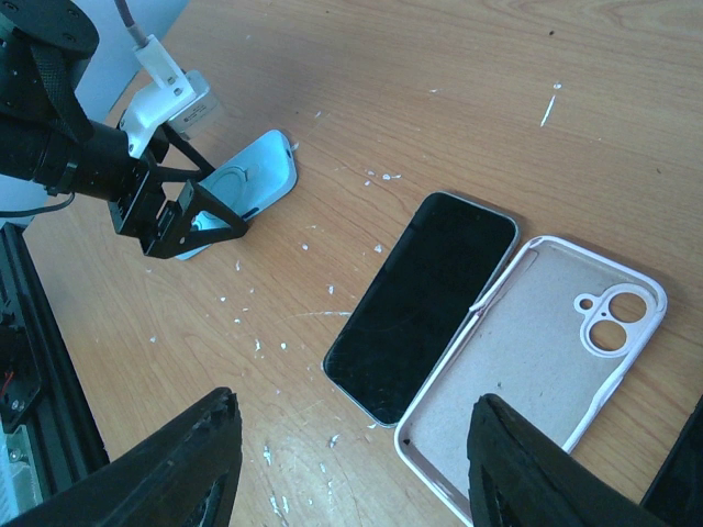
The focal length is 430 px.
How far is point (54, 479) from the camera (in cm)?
40.1
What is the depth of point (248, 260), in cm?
37.6
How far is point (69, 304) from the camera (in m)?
0.508
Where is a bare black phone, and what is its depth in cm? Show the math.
Pixel: (423, 296)
Endpoints: (351, 398), (482, 206)
Size in the image = √((482 − 351)² + (398 − 206)²) = 232 px
Real size ≈ 14.6 cm
Distance = focal length × real size ÷ size in the image = 430 × 14.6 ÷ 232 = 27.1 cm
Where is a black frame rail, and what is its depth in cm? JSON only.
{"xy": [22, 384], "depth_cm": 47.1}
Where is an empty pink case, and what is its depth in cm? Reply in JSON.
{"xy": [527, 362], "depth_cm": 23.0}
